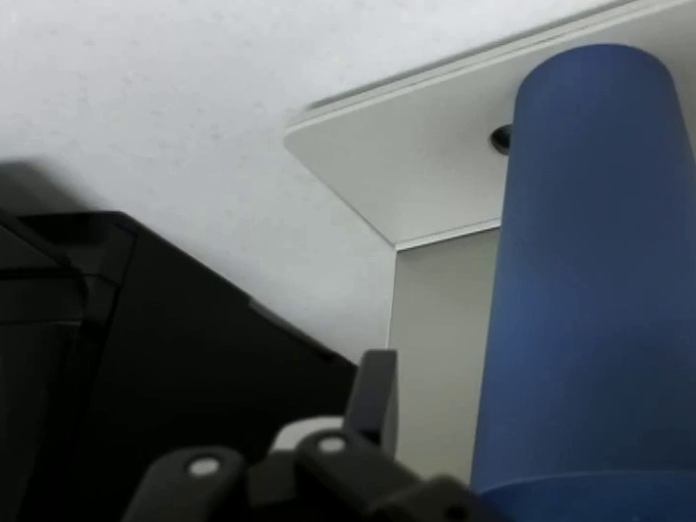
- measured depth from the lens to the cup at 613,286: 18.8 centimetres
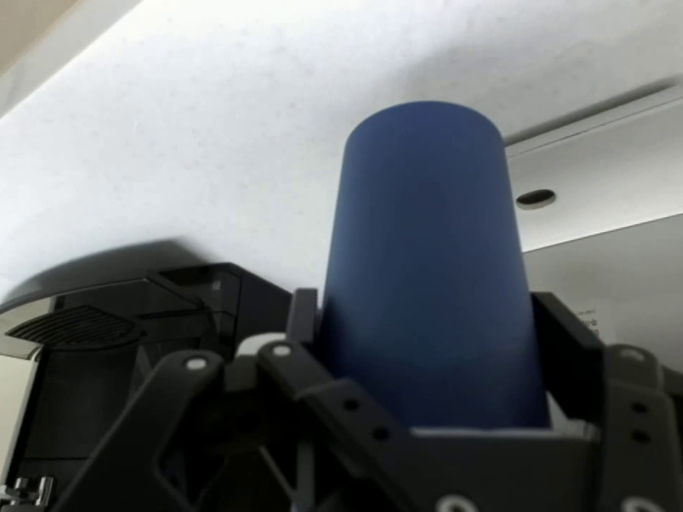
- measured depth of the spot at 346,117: 25.8 centimetres
